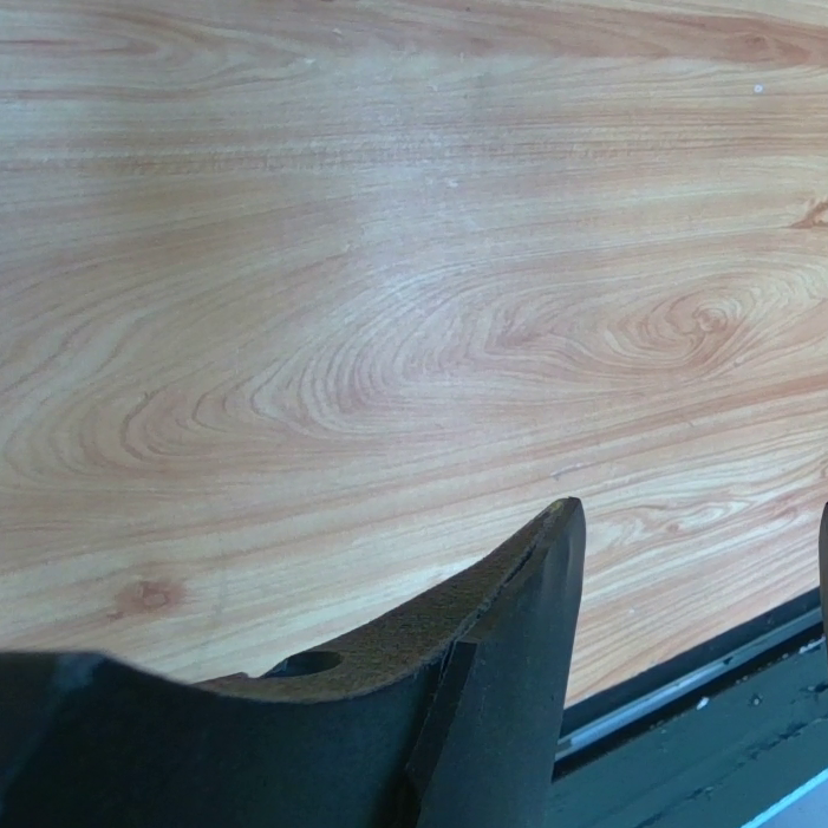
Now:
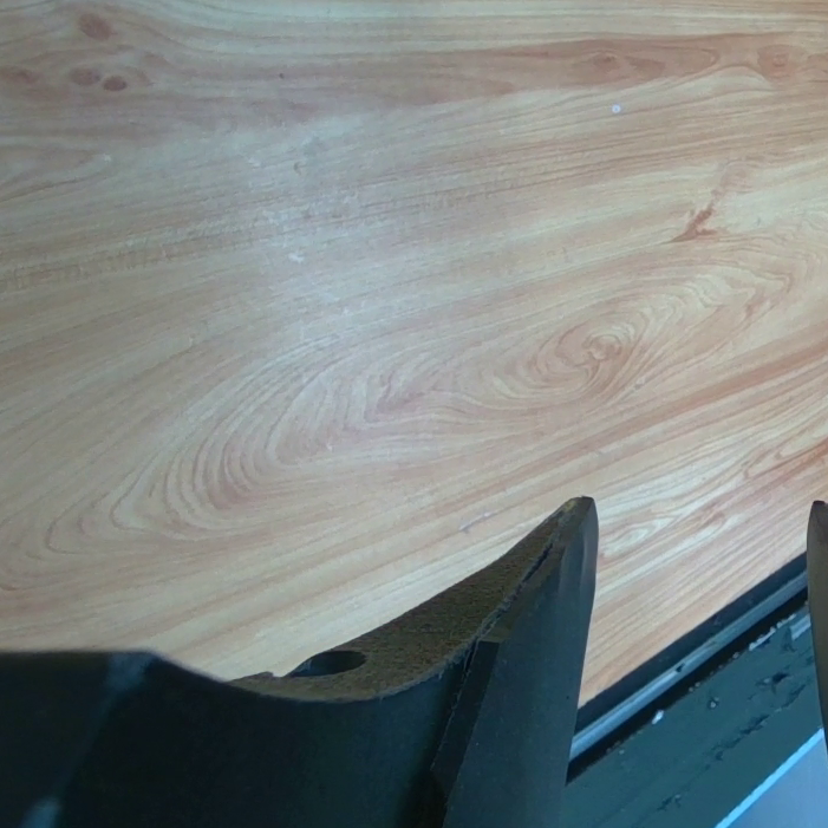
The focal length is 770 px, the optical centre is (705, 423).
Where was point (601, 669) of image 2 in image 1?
[657, 643]
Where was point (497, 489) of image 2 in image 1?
[592, 442]
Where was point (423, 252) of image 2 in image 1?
[563, 197]
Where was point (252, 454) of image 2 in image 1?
[381, 364]
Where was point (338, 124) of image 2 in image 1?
[509, 62]
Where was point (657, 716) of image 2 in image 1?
[702, 702]
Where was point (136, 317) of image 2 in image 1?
[305, 214]
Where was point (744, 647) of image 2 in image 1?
[794, 650]
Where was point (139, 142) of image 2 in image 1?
[337, 51]
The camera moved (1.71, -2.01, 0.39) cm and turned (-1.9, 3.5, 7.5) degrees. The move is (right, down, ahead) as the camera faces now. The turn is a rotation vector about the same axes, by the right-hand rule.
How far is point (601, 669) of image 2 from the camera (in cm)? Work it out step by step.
Match in image 1: (657, 643)
Lens distortion: small
With the camera's turn undone = (657, 643) rotated by (1.9, -3.5, -7.5) degrees = (638, 624)
Disparity in y = 624 − 669 = -45 px
Pixels from centre = 624 − 423 = 201 px
Depth = (focal length × move down − pixels from centre × move ahead) / disparity = (770 × (-2.01) − 201 × 0.39) / (-45) = (-1547.7 − 78.39) / (-45) = -1626.09 / (-45) = 36.1 cm
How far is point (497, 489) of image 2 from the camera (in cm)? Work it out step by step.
Match in image 1: (592, 442)
Lens distortion: small
With the camera's turn undone = (592, 442) rotated by (1.9, -3.5, -7.5) degrees = (545, 434)
Disparity in y = 434 − 489 = -55 px
Pixels from centre = 434 − 423 = 11 px
Depth = (focal length × move down − pixels from centre × move ahead) / disparity = (770 × (-2.01) − 11 × 0.39) / (-55) = (-1547.7 − 4.29) / (-55) = -1551.99 / (-55) = 28.2 cm
